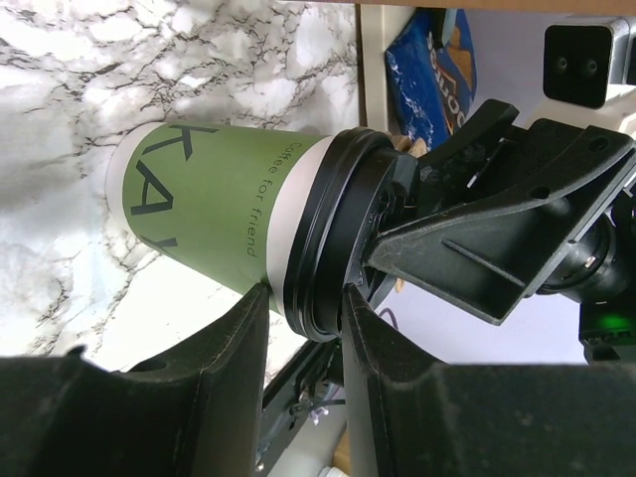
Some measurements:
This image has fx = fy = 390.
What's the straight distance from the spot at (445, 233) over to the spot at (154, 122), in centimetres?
14.7
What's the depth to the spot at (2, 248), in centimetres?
14.4
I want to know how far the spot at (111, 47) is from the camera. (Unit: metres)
0.161
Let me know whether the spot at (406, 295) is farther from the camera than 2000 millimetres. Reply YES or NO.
NO.
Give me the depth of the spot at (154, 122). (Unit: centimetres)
18.9
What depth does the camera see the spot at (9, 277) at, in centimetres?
14.9
